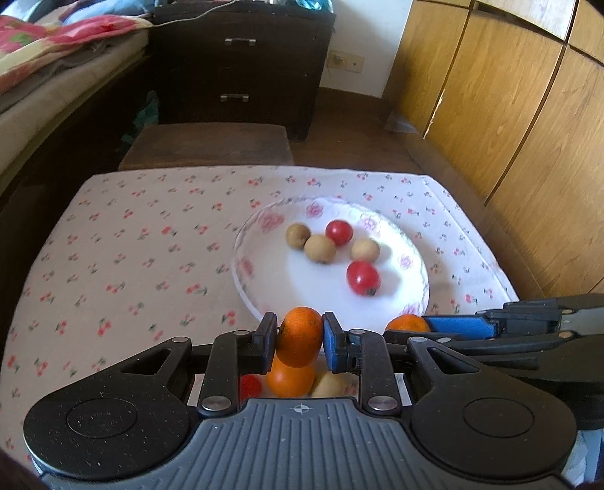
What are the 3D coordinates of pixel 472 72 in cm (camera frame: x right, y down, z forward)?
(56.4, -60.3, 65.9)

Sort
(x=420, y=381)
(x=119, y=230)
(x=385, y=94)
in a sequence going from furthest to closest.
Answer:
1. (x=385, y=94)
2. (x=119, y=230)
3. (x=420, y=381)

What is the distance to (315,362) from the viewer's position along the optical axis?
212mm

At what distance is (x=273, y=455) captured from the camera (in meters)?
0.04

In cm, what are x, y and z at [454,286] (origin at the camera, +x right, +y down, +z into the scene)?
(17.6, 3.6, 29.0)

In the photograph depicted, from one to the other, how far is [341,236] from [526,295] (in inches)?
25.68

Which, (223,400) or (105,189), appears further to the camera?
(105,189)

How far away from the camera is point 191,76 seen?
70.0cm

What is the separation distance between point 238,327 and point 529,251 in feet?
2.46

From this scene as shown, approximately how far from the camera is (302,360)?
0.14 metres

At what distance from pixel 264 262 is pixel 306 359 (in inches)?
5.26

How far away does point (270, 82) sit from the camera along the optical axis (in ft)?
2.55

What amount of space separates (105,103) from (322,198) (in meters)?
0.50

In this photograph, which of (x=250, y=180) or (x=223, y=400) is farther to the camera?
(x=250, y=180)

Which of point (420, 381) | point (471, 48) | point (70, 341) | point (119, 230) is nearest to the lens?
point (420, 381)

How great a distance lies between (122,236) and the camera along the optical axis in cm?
26.1

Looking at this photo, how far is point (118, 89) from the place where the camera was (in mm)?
458

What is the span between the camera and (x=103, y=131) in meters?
0.43

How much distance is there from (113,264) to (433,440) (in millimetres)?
288

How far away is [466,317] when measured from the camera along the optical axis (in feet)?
0.51

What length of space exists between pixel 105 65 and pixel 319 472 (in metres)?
0.66

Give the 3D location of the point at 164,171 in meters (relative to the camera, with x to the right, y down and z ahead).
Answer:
(-0.191, -0.117, 0.350)

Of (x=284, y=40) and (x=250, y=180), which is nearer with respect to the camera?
(x=250, y=180)
